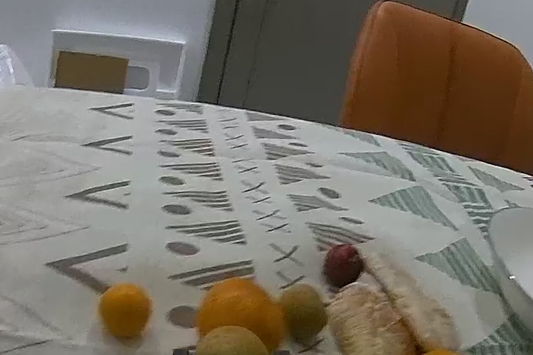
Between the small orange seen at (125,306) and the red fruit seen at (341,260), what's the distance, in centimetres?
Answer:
13.5cm.
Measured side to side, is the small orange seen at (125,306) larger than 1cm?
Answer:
Yes.
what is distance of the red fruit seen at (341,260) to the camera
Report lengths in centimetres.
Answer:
29.6cm.
